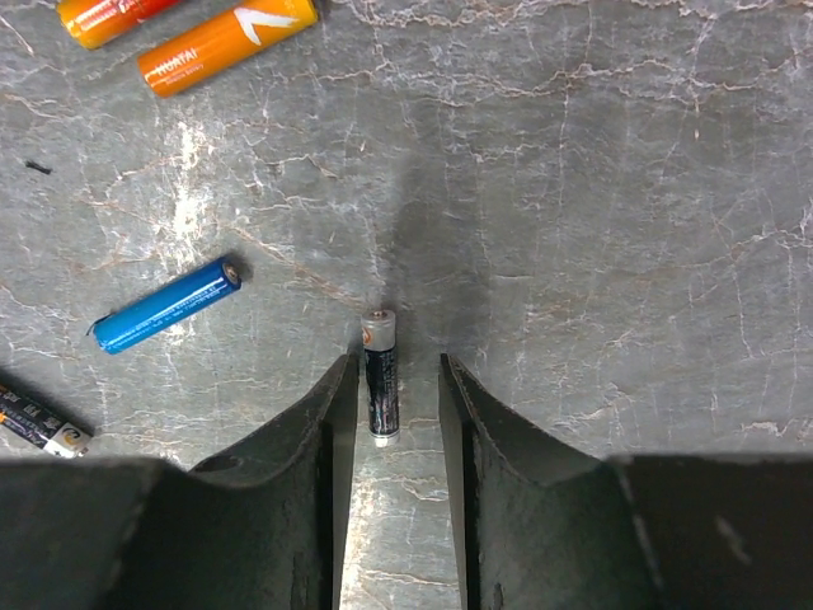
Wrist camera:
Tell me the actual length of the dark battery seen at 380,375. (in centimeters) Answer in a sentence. Measured along its longest side, the dark battery seen at 380,375 is about 4.1 centimeters.
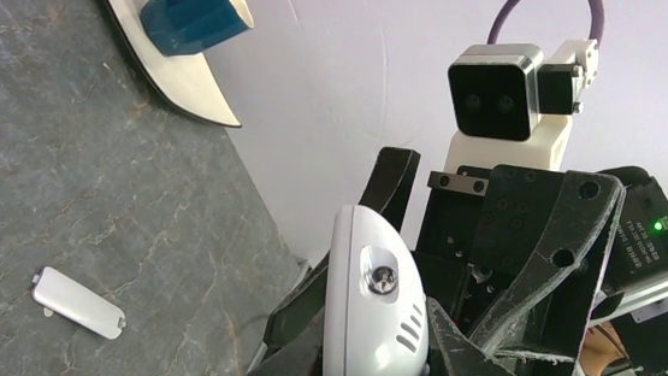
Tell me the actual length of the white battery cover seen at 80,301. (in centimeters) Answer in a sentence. Measured along its longest side, the white battery cover seen at 80,301 is about 6.7 centimeters.
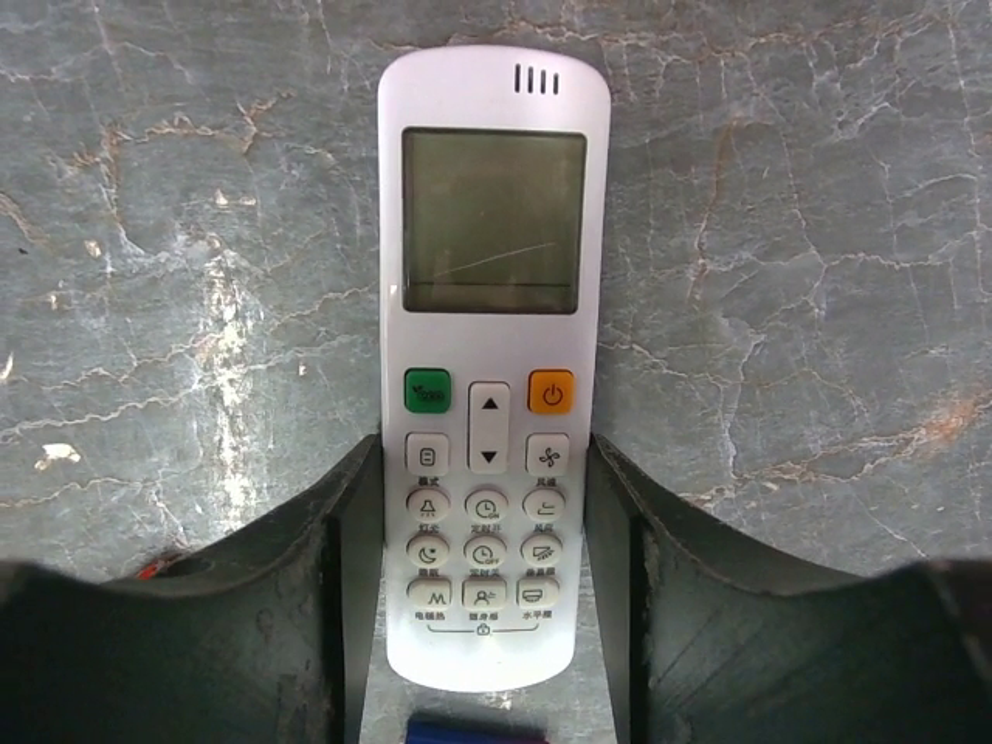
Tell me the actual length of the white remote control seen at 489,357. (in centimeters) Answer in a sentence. Measured along its longest side, the white remote control seen at 489,357 is about 14.5 centimeters.
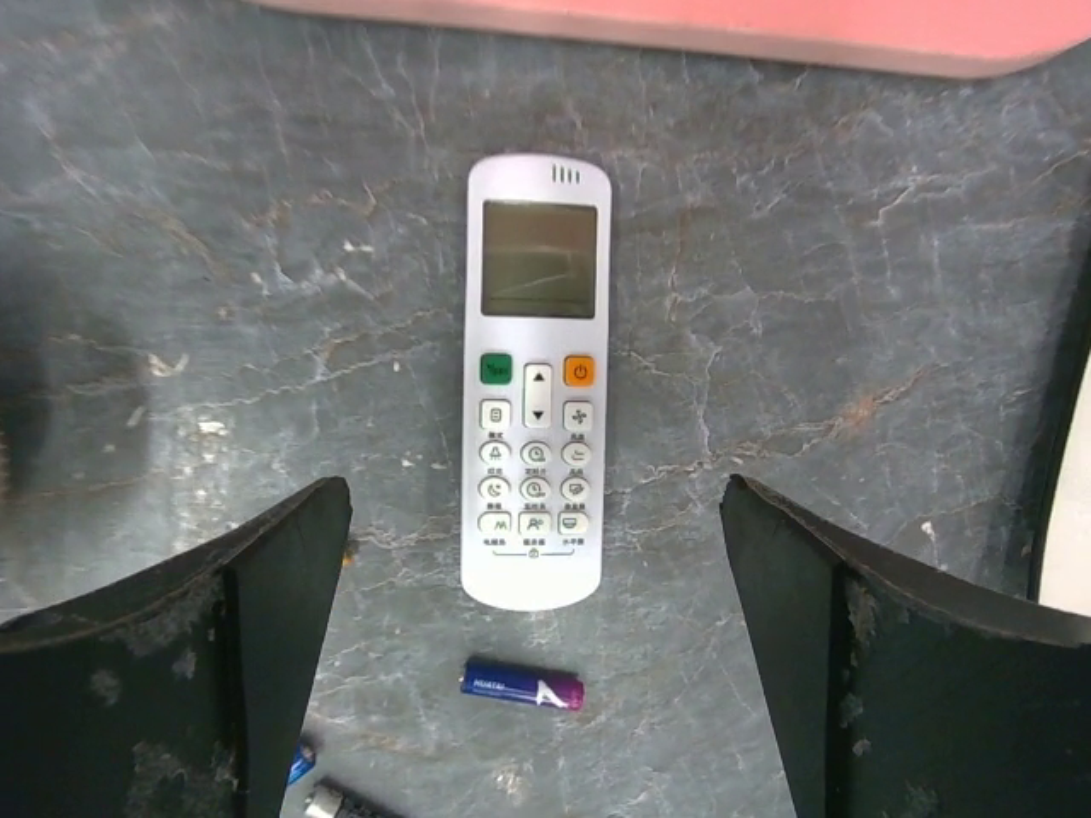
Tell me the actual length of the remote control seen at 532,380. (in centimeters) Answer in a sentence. Measured along its longest side, the remote control seen at 532,380 is about 14.5 centimeters.
